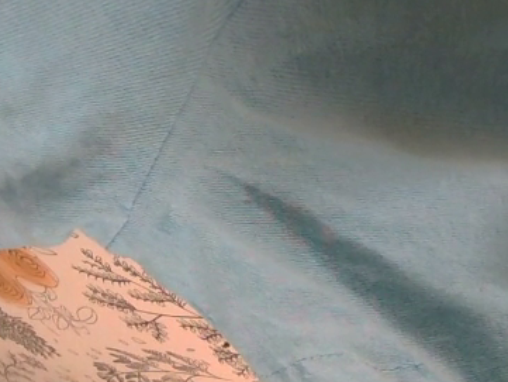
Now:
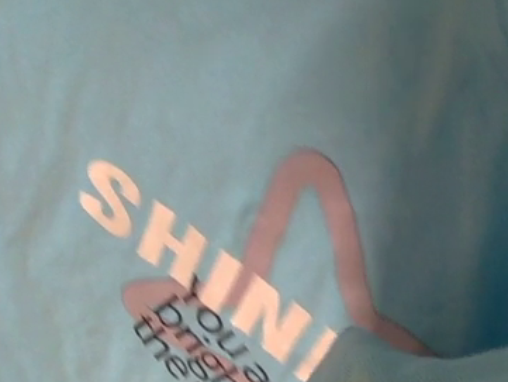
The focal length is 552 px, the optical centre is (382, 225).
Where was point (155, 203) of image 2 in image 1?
out of view
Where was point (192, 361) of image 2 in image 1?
out of view
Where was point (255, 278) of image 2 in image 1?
out of view
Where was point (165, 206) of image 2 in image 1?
out of view
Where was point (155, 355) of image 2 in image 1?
out of view
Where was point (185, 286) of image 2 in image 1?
out of view
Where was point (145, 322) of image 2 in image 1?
out of view
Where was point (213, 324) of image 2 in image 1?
out of view
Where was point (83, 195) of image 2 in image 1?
out of view
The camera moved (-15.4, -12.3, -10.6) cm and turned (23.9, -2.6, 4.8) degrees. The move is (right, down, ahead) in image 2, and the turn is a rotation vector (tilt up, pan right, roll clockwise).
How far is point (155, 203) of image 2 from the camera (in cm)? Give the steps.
In image 1: out of view, so can't triangulate
Depth ~ 22.5 cm
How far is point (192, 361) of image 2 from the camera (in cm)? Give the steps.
In image 1: out of view, so can't triangulate
Depth ~ 25.9 cm
